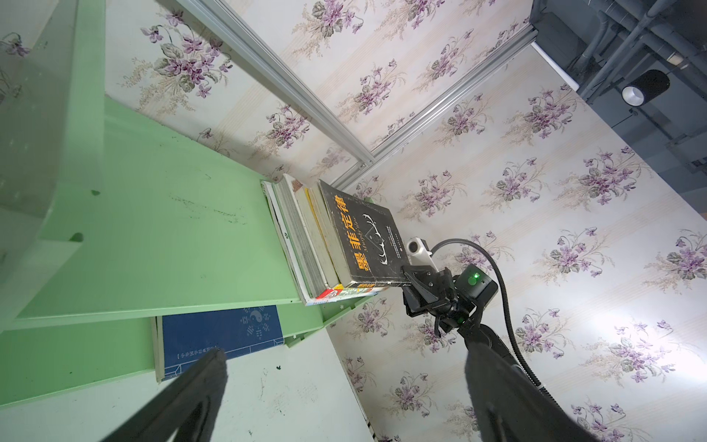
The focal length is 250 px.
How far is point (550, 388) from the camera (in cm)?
63.2
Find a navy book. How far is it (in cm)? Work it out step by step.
Pixel: (241, 330)
Edges: (154, 349), (282, 336)
Apparent span = sqrt((282 - 154)^2 + (349 - 336)^2) = 129 px
Real span: about 18.0 cm
Depth = focal length * real span / apparent span = 250 * 18.0 / 129 = 34.9 cm
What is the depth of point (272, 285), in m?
0.278
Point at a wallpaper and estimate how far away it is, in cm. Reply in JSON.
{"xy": [521, 177], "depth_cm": 69.9}
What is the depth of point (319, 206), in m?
0.353
